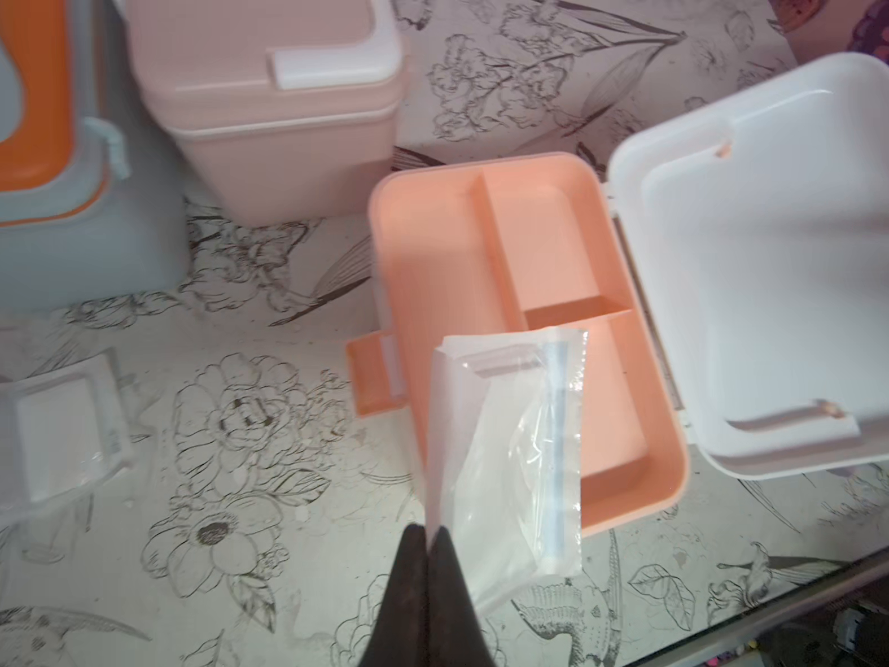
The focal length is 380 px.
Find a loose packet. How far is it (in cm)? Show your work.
Position in the image: (39, 434)
Opposite edges: (19, 380), (52, 507)
Size in pixels = √((52 − 19)² + (507 − 380)²) = 131 px
Real size ≈ 9.4 cm
Depth = focal length × real size ÷ size in pixels = 380 × 9.4 ÷ 131 = 27.3 cm
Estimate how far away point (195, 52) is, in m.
0.201
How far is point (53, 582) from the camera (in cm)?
26.4
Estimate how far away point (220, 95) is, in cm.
20.6
